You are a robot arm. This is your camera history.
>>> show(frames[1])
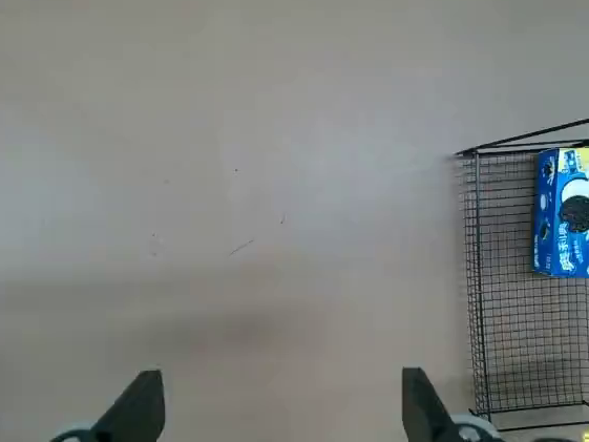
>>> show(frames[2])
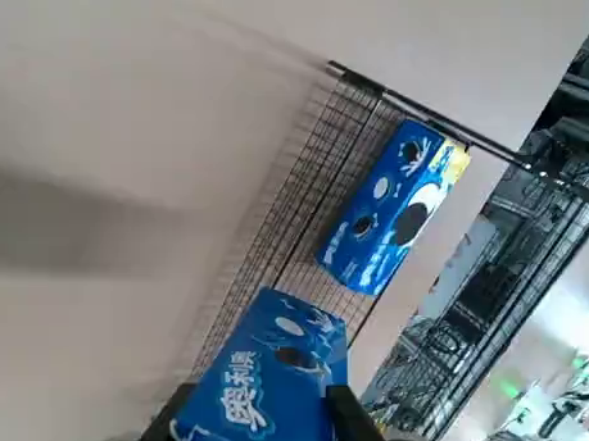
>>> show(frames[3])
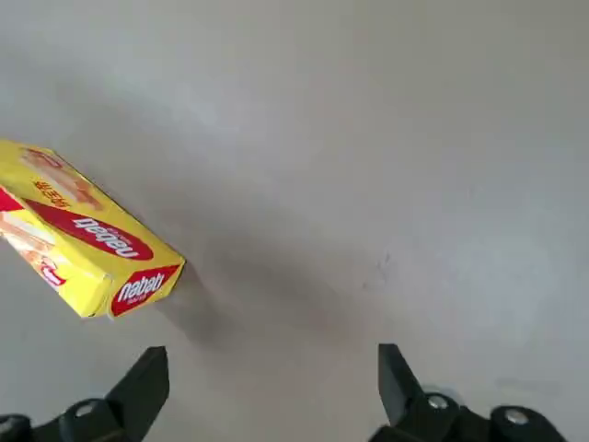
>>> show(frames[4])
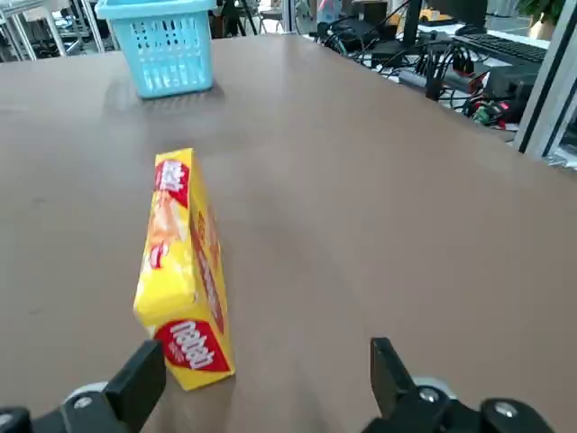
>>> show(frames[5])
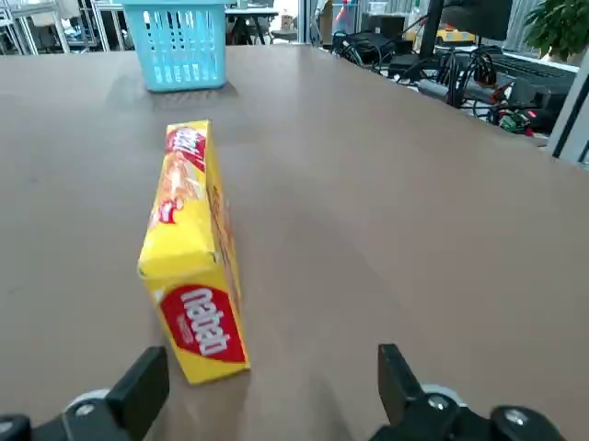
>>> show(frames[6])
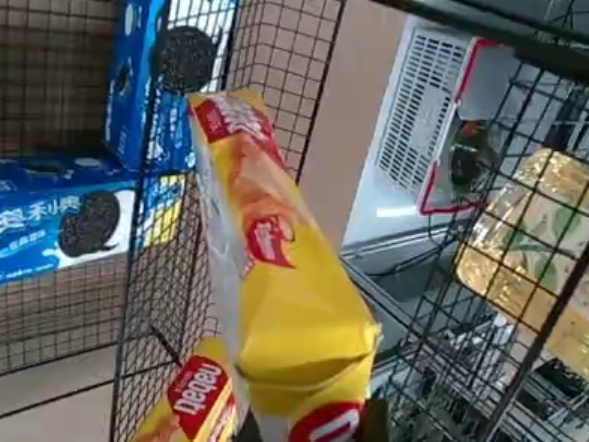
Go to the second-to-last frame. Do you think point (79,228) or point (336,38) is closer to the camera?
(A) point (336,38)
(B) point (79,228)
(B) point (79,228)
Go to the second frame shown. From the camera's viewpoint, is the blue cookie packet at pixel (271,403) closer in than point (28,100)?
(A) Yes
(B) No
(A) Yes
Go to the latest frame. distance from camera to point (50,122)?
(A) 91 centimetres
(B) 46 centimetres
(B) 46 centimetres
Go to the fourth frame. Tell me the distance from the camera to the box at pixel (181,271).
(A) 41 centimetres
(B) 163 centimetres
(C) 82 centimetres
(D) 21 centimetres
(D) 21 centimetres
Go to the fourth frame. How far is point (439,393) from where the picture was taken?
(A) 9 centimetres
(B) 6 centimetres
(A) 9 centimetres
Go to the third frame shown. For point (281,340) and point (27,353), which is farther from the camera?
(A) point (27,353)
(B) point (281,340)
(A) point (27,353)
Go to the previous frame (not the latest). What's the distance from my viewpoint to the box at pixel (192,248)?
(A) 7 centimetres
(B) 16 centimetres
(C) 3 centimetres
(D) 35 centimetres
(B) 16 centimetres
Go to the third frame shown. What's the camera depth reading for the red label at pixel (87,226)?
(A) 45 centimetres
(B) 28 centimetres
(B) 28 centimetres
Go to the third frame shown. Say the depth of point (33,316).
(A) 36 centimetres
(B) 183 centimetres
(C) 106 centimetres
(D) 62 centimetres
(A) 36 centimetres
